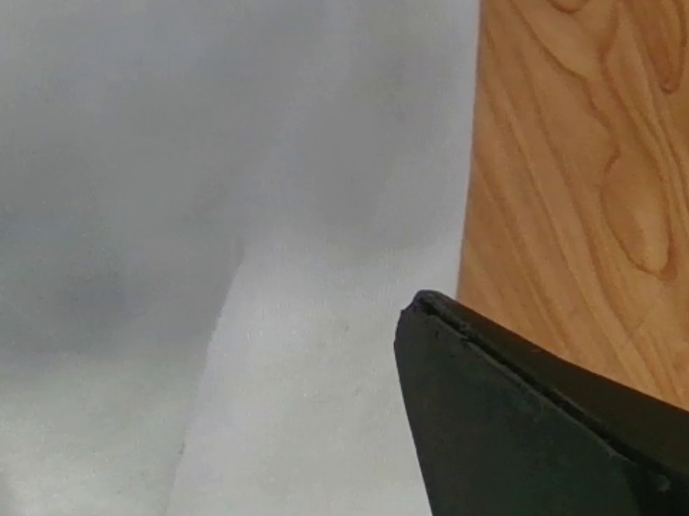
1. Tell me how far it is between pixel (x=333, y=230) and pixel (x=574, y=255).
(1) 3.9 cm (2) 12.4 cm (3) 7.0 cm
(3)
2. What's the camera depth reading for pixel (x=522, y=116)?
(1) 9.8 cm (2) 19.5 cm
(2)
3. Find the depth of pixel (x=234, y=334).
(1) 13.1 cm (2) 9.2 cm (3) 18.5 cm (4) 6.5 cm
(3)
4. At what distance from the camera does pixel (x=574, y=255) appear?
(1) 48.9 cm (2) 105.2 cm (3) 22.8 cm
(3)
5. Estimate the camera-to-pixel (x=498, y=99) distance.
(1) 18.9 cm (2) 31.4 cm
(1)
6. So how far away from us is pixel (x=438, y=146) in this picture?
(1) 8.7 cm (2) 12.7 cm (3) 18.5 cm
(3)
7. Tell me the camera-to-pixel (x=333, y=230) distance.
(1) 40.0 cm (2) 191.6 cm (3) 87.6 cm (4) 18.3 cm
(4)
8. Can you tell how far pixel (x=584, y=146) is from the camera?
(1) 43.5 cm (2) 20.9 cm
(2)
